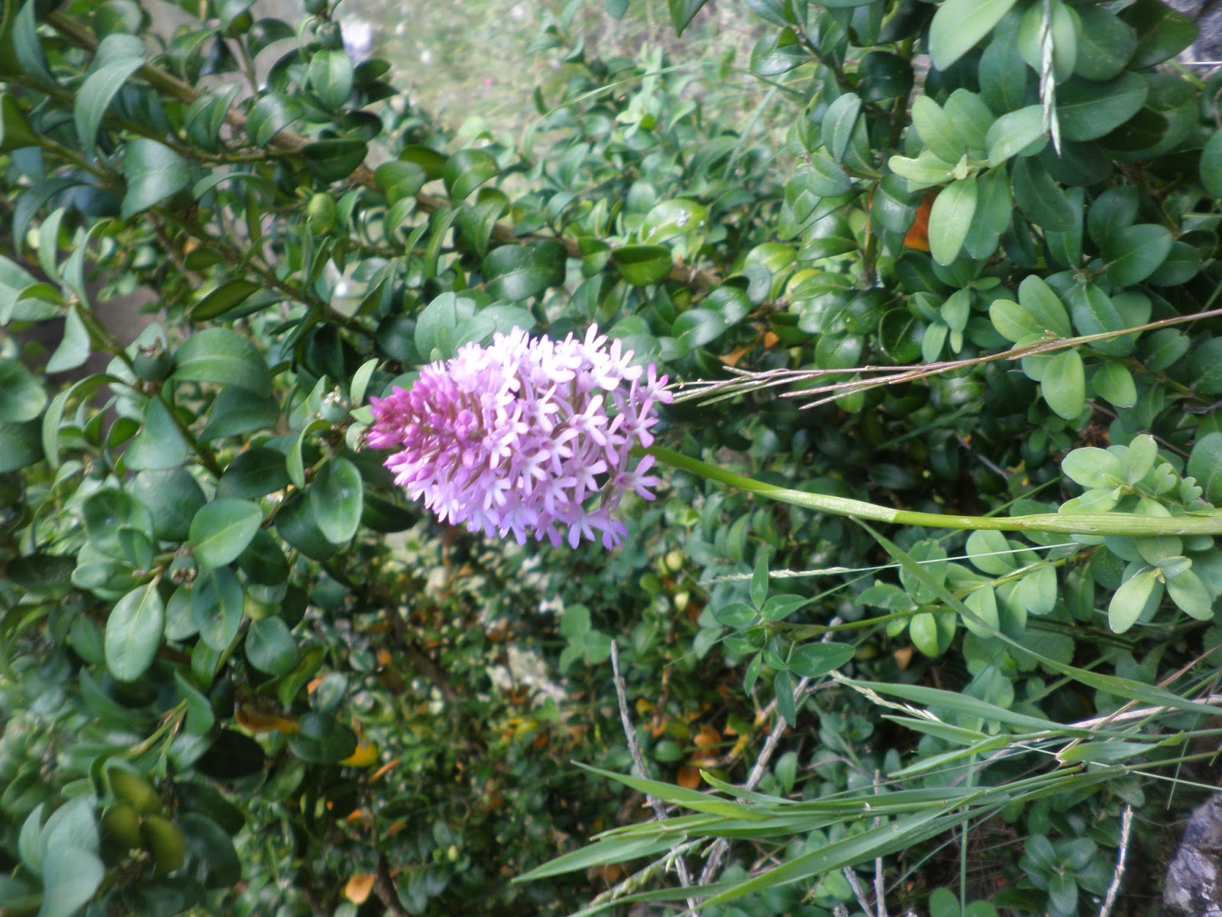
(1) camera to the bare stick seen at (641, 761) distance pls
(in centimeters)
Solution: 24.2 cm
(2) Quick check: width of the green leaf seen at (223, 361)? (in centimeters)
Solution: 1.1 cm
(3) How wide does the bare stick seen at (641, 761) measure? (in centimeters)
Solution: 0.2 cm
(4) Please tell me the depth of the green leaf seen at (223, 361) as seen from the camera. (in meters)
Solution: 0.208 m
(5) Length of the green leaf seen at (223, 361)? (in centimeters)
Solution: 2.0 cm
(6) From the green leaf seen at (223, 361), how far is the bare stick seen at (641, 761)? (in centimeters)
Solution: 12.9 cm
